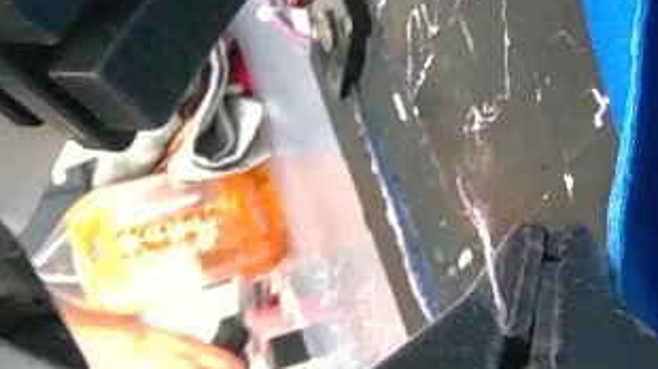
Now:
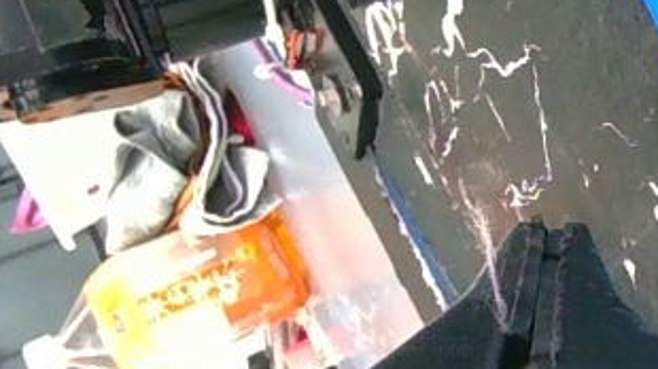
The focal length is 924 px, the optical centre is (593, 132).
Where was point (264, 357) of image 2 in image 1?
[236, 322]
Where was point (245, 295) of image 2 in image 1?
[222, 244]
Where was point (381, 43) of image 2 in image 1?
out of view
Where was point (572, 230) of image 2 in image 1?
on the gripper
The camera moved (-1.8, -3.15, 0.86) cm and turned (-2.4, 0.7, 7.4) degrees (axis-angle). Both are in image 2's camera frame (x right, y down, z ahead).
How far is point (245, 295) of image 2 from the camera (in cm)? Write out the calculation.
Same point in image 1: (222, 244)
Lens distortion: small
Corrected for the turn = (222, 244) rotated by (2.4, -0.7, -7.4) degrees = (226, 253)
Shift in y = 253 - 295 = -42 px
Pixels from centre = 253 - 132 = 121 px
Depth = (focal length × move down - pixels from centre × move ahead) / shift = (924 × (-3.15) - 121 × 0.86) / (-42) = (-2910.6 - 104.06) / (-42) = -3014.66 / (-42) = 71.8 cm
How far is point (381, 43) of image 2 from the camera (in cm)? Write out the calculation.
Same point in image 1: out of view, so can't triangulate
Estimated depth ≈ 35.3 cm
